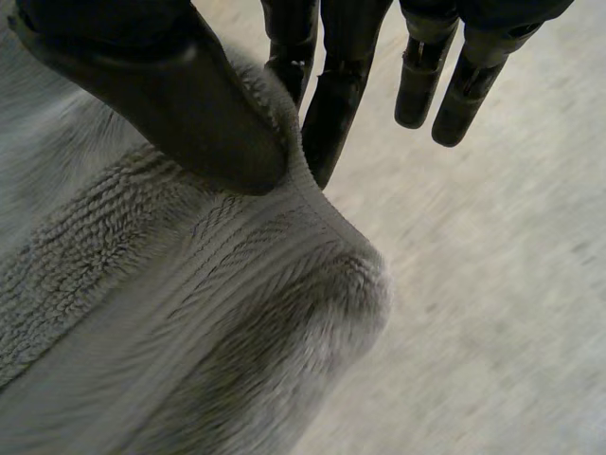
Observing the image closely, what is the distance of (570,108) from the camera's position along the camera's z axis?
640 mm

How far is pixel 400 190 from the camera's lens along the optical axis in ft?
2.05

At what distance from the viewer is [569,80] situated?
0.65 m

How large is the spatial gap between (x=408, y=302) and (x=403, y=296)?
0.040ft

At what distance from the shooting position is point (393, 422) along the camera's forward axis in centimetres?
52.9

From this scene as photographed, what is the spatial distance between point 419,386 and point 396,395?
38 millimetres

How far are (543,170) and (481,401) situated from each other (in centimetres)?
38.5

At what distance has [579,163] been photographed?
617 millimetres

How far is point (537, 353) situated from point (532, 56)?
511 millimetres

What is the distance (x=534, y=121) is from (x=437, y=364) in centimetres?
44.3

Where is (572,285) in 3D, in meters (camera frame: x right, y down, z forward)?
(0.422, 0.095, 0.572)

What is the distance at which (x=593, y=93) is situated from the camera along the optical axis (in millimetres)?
643

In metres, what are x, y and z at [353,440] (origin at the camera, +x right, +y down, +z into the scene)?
(0.076, 0.305, 0.523)

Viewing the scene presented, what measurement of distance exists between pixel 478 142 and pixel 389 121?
15.5 cm

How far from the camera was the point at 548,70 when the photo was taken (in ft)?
2.16

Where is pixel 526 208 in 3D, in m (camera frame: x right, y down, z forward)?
(0.372, -0.027, 0.605)

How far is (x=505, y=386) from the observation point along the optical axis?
1.774ft

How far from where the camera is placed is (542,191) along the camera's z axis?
610mm
